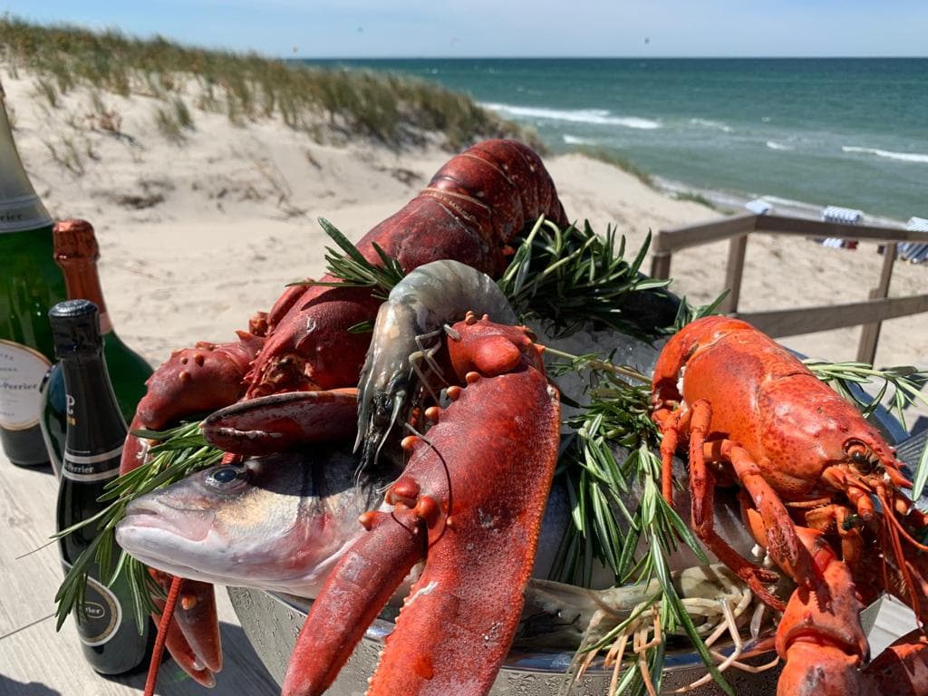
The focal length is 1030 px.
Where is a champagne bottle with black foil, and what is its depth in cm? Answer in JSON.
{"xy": [90, 480], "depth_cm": 87.4}
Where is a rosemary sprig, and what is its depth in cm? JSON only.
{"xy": [120, 495], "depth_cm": 77.0}
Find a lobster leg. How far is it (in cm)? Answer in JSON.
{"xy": [707, 490], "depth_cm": 69.6}
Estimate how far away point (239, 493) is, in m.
0.63
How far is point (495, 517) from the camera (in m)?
0.58
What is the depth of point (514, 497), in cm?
59.1
